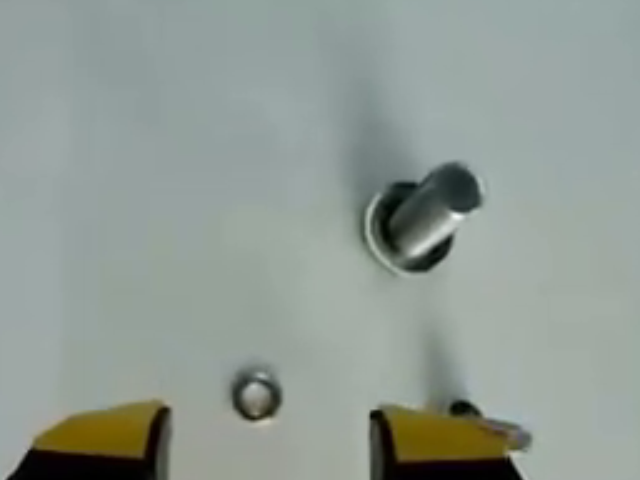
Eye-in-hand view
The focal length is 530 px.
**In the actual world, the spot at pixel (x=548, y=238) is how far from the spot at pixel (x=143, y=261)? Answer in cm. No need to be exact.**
The vector from the spot at pixel (x=548, y=238) to the spot at pixel (x=143, y=261) has a length of 17 cm.

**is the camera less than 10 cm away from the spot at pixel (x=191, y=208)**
Nope

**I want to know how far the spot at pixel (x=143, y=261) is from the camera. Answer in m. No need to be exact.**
Along the camera's viewing axis, the spot at pixel (x=143, y=261) is 0.20 m out.

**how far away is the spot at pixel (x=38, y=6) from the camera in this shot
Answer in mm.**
The range from the camera to the spot at pixel (x=38, y=6) is 221 mm.

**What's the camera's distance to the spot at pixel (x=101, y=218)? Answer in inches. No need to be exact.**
Measured from the camera, the spot at pixel (x=101, y=218) is 8 in away.

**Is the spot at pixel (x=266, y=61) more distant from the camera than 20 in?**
Nope

